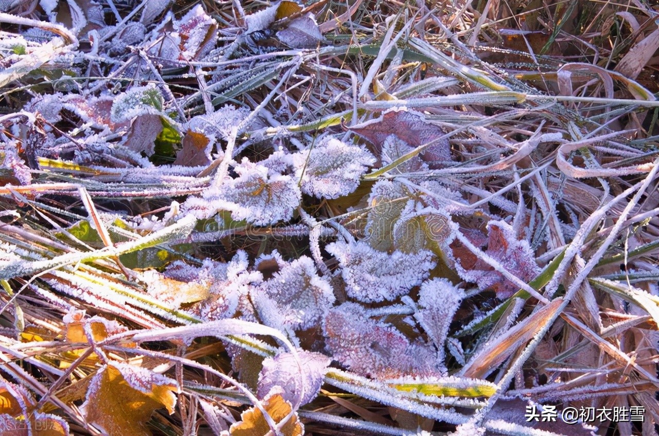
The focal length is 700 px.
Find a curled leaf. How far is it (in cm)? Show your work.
Location: (379, 270)
Edge pixels: (325, 249), (427, 275)
Span in pixels = sqrt((427 - 325)^2 + (275 - 249)^2) = 105 px
Physical span: about 4.4 cm
Depth = focal length * physical span / span in pixels = 700 * 4.4 / 105 = 29.3 cm
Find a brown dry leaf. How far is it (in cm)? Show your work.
Location: (509, 342)
Edge pixels: (462, 375), (562, 300)
Span in pixels = sqrt((562 - 462)^2 + (375 - 300)^2) = 125 px
Physical span: about 4.8 cm
Depth = focal length * physical span / span in pixels = 700 * 4.8 / 125 = 26.9 cm
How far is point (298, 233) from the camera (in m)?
0.311
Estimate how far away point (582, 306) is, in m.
0.284
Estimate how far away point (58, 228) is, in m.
0.302
